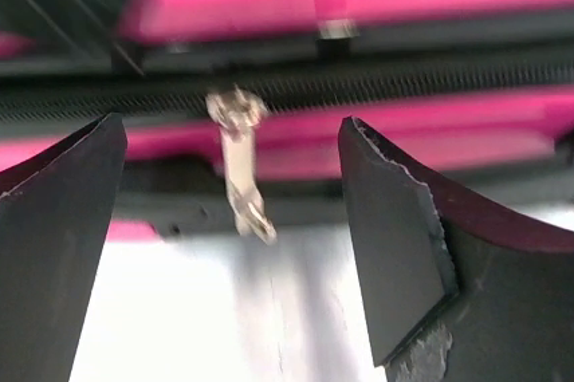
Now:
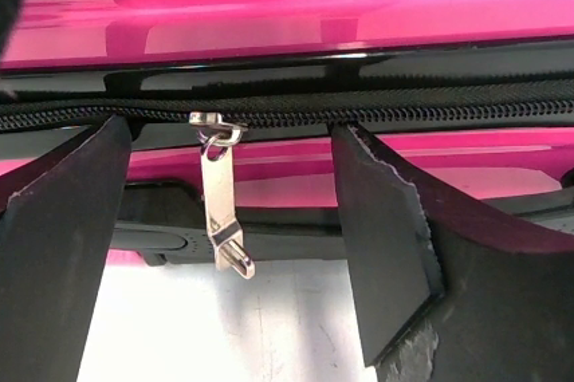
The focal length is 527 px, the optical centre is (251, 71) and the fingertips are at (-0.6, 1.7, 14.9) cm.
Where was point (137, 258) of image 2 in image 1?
[150, 232]
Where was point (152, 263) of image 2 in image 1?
[166, 236]
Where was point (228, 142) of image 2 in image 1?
[248, 114]
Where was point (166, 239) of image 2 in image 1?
[182, 213]
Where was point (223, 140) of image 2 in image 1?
[241, 116]
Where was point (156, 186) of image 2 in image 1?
[170, 163]
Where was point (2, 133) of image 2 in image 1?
[13, 118]
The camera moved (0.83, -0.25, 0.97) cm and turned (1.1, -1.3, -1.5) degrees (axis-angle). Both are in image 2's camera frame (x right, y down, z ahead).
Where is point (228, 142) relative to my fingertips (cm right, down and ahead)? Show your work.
In image 1: (248, 114)
Lens distortion: small
Corrected for the turn = (248, 114) rotated by (-1.1, 1.3, 1.5) degrees = (259, 124)
Disparity in x = 259 - 228 = 31 px
Pixels from centre = 259 - 251 = 8 px
Depth = (focal length · move right - pixels from centre · move ahead) / disparity = (527 · 0.83 - 8 · 0.97) / 31 = (437.41 - 7.76) / 31 = 429.65 / 31 = 13.9 cm
Right of the camera = (x - centre x) · depth / focal length = (228 - 251) · 13.9 / 527 = -0.6 cm
Down from the camera = (y - centre y) · depth / focal length = (142 - 71) · 13.9 / 527 = 1.9 cm
Offset = (right, down, depth) - fingertips = (-0.6, 1.9, 13.9) - (-0.6, 1.7, 14.9) = (0.0, 0.2, -1.0) cm
Between the fingers? yes
